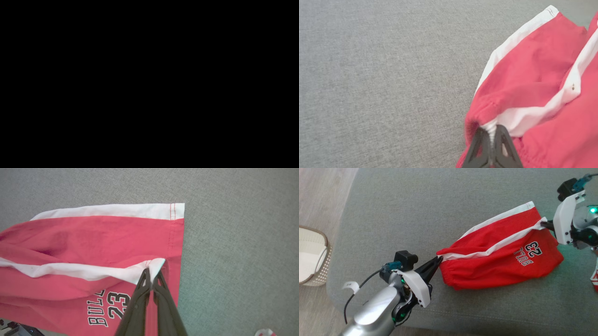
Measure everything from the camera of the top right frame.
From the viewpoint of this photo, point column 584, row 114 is 139 mm away.
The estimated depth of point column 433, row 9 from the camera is 276 mm.
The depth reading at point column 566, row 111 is 143 mm.
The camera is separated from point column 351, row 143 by 154 mm.
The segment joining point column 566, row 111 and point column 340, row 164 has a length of 164 mm.
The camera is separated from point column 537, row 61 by 197 mm.
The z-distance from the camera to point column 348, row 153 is 149 mm.
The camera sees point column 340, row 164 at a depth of 145 mm.
